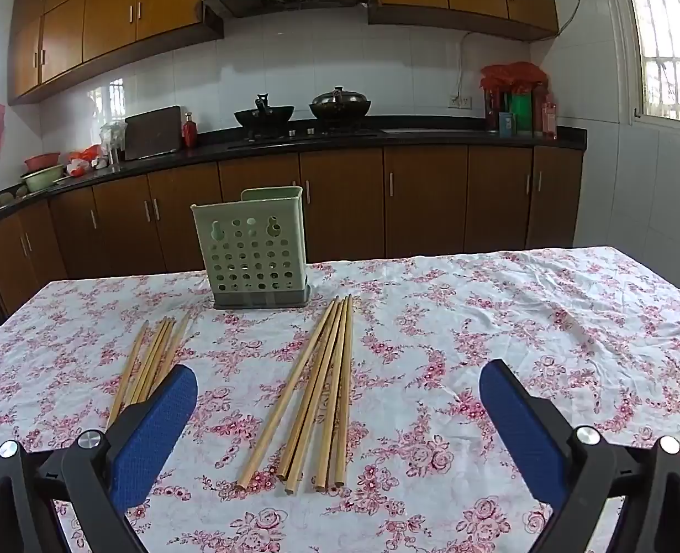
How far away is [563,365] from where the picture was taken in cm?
26.9

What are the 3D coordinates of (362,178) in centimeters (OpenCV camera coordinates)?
(9.3, -41.2, 139.5)

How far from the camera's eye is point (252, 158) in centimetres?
132.9

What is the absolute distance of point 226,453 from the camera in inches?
8.54

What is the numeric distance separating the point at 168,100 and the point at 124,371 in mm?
1917

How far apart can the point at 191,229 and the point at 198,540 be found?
4.817 ft

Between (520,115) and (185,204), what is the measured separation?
70.81 inches

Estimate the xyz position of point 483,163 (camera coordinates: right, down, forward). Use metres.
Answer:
(0.647, -0.502, 1.382)

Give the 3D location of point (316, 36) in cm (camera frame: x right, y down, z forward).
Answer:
(-13.1, -132.0, 154.2)

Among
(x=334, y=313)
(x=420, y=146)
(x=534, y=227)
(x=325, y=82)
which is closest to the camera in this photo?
(x=334, y=313)

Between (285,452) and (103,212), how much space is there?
5.481 feet

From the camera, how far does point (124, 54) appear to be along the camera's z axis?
1291 mm

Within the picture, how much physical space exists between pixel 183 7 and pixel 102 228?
1.177m

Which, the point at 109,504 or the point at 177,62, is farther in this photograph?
the point at 177,62

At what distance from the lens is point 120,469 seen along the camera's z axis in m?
0.059

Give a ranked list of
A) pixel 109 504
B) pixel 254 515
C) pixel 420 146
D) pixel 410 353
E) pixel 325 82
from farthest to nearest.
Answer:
pixel 325 82 → pixel 420 146 → pixel 410 353 → pixel 254 515 → pixel 109 504

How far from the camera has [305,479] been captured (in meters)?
0.199

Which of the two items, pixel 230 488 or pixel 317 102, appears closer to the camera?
pixel 230 488

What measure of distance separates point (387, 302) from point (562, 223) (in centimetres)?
160.7

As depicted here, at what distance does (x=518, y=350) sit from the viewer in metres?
0.301

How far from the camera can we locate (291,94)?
167.9 centimetres

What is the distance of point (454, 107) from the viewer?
1.736 meters
